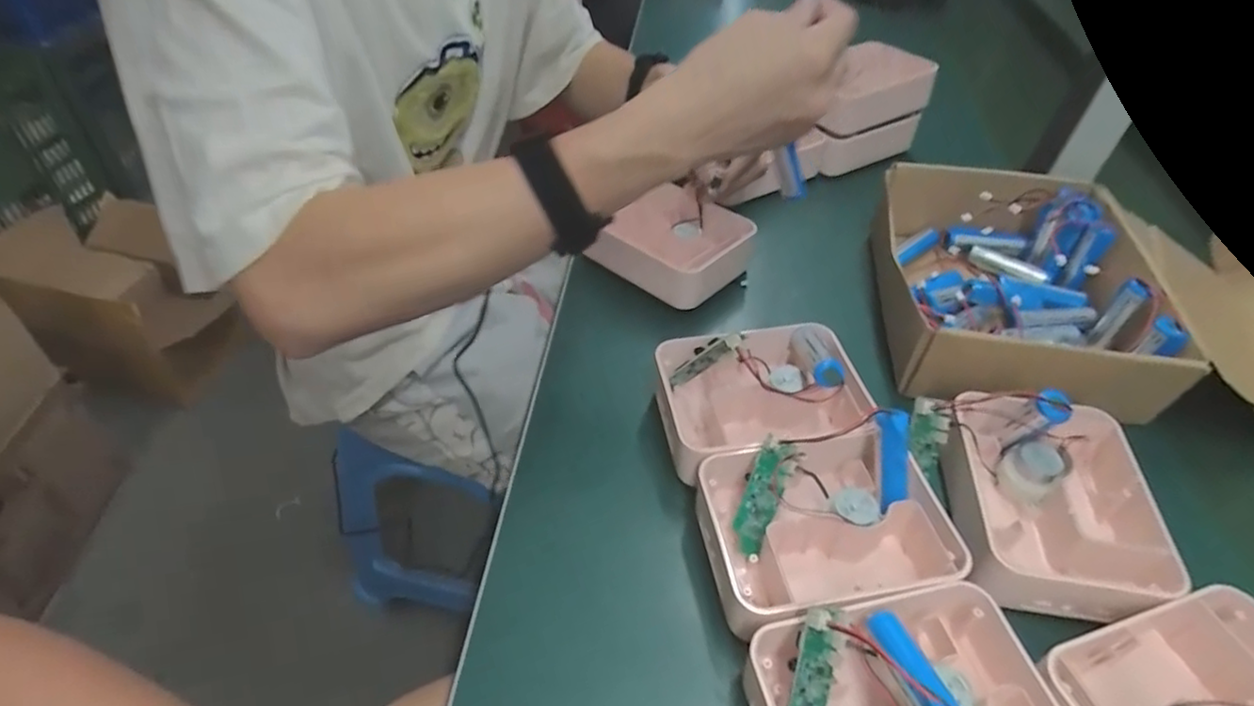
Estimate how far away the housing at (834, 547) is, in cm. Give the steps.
Endpoints: (707, 556), (933, 491)
Actual span ≈ 13.5 cm
Apparent span = sqrt((933 - 707)^2 + (556 - 491)^2) = 235 px
Focal length ≈ 670 px
Depth = focal length * actual span / apparent span = 670 * 13.5 / 235 = 38.5 cm
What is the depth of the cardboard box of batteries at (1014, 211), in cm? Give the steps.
Endpoints: (880, 320), (1208, 363)
Actual span ≈ 25.7 cm
Apparent span = sqrt((1208 - 880)^2 + (363 - 320)^2) = 331 px
Depth = focal length * actual span / apparent span = 670 * 25.7 / 331 = 52.0 cm
